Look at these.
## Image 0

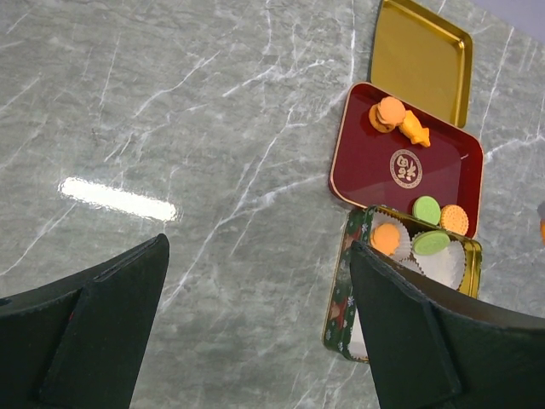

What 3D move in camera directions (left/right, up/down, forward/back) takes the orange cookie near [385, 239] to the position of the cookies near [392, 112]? right by 1.9cm, up by 16.3cm and forward by 2.7cm
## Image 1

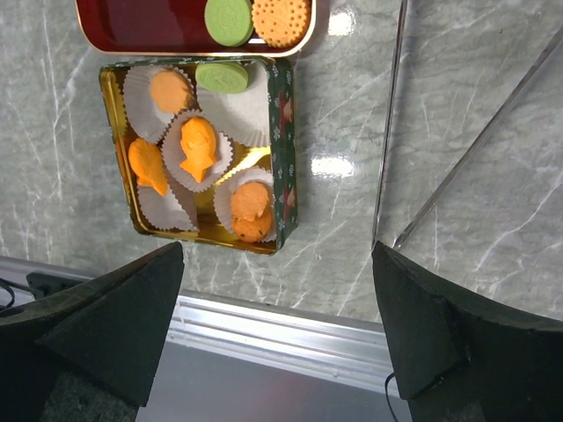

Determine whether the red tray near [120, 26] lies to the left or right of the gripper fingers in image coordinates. left
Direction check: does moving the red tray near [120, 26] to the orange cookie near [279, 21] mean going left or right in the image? right
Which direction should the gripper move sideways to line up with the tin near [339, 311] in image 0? right
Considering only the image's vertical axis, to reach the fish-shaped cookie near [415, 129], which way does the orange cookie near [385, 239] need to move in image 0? up
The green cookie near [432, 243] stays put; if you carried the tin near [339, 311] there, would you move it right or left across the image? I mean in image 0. right
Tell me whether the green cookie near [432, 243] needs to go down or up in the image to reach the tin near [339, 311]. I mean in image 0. down
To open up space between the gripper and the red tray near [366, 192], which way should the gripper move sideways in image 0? left
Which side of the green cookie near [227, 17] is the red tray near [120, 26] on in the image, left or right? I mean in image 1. left
